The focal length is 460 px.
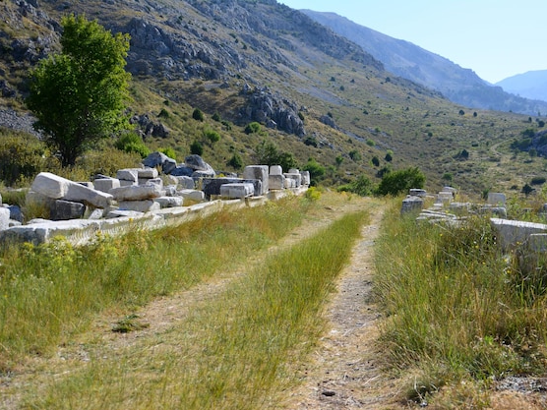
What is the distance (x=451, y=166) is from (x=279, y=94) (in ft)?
85.5

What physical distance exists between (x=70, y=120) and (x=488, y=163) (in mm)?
52659

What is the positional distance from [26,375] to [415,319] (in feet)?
10.0

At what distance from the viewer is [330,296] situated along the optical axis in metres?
5.84

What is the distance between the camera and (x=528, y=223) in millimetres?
5159

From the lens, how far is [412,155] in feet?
216

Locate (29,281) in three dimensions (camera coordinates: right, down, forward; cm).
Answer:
(-247, 78, 467)

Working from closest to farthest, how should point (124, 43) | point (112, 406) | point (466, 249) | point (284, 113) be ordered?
point (112, 406), point (466, 249), point (124, 43), point (284, 113)

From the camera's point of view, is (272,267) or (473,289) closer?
(473,289)

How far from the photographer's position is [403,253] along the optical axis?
6.21 metres

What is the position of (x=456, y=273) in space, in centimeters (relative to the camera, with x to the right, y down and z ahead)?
(183, 69, 450)

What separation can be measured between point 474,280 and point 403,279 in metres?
0.86

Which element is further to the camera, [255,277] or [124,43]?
[124,43]

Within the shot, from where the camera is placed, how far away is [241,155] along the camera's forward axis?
137 feet

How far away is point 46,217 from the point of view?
8756 millimetres

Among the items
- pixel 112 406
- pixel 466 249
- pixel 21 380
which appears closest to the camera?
pixel 112 406

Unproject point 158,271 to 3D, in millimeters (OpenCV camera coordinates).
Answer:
(-1490, 871, 5971)

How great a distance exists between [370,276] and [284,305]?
96.9 inches

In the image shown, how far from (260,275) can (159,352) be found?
2390mm

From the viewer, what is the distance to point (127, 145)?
912 inches

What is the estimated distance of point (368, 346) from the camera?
13.6 ft

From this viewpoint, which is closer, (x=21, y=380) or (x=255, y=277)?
(x=21, y=380)

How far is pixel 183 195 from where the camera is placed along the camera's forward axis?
501 inches
